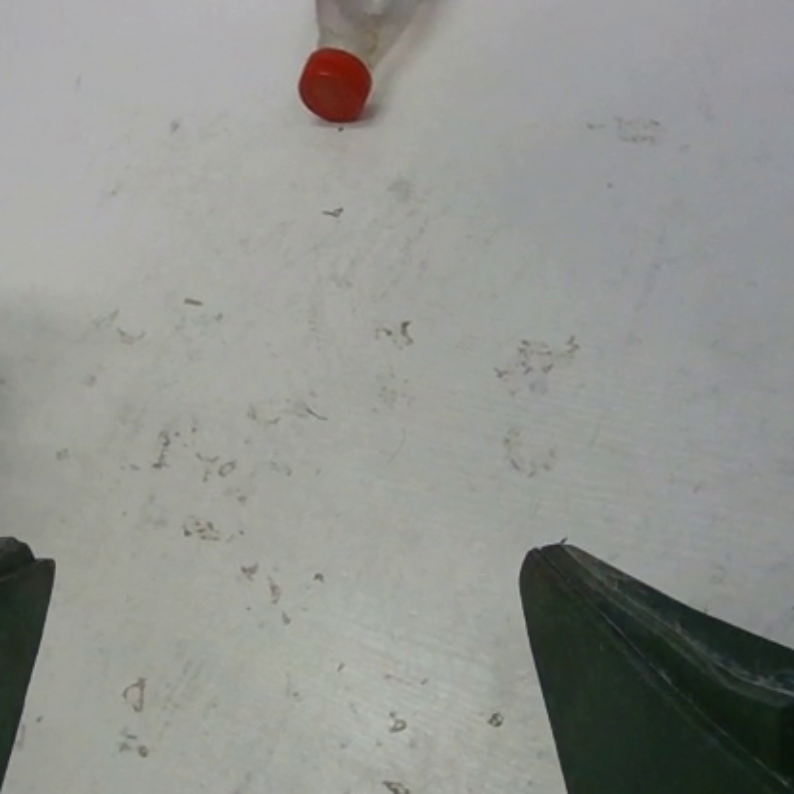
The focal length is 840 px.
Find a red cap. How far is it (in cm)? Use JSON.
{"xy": [336, 81], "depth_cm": 46.6}
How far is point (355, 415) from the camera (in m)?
0.39
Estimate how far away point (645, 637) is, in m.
0.10
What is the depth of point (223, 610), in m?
0.37
